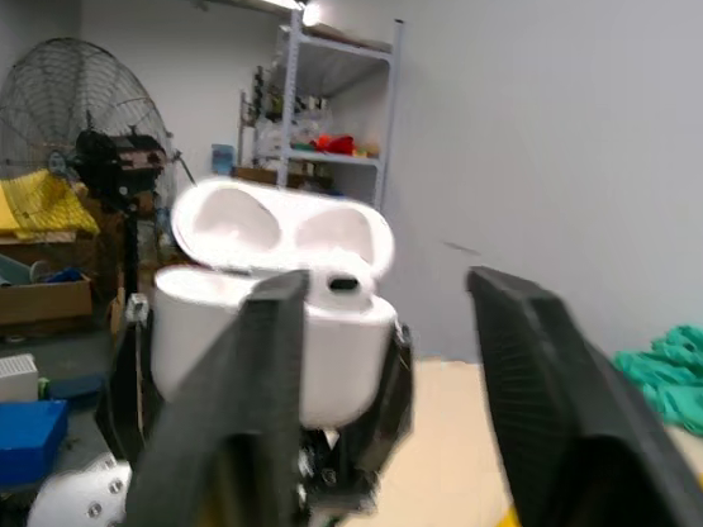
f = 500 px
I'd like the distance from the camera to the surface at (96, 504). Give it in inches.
approximately 8.5 inches
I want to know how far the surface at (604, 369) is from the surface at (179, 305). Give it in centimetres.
approximately 9.2 centimetres
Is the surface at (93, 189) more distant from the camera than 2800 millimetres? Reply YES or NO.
NO
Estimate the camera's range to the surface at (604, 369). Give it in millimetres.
approximately 65 millimetres
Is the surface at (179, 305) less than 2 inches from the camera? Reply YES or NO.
NO
